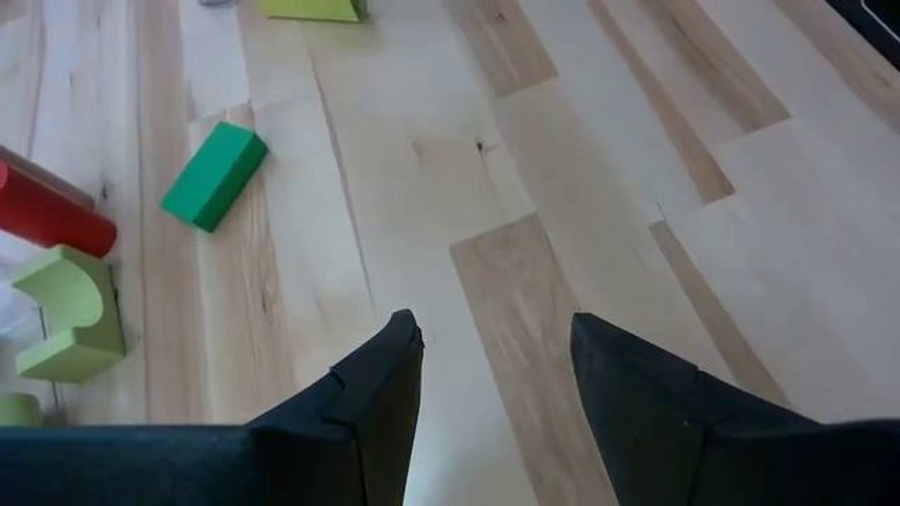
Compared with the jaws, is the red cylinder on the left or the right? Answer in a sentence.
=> Pretty sure it's left.
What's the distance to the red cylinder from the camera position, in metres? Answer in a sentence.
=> I'd say 0.228m.
